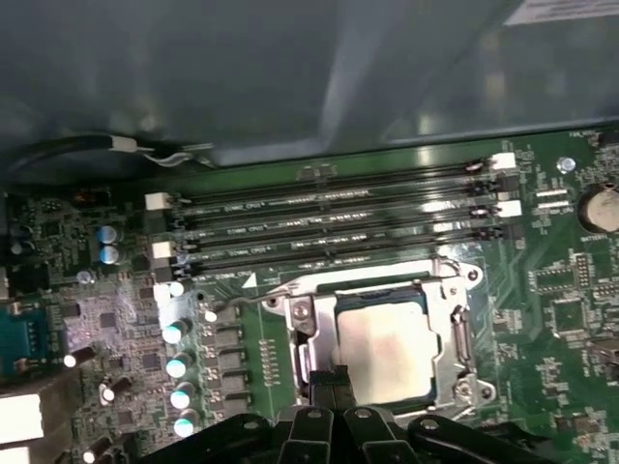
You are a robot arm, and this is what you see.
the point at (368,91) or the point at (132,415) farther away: the point at (132,415)
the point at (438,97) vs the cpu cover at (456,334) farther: the cpu cover at (456,334)
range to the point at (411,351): 170 millimeters
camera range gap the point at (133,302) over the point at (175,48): 94 millimeters
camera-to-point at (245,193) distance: 173 millimeters
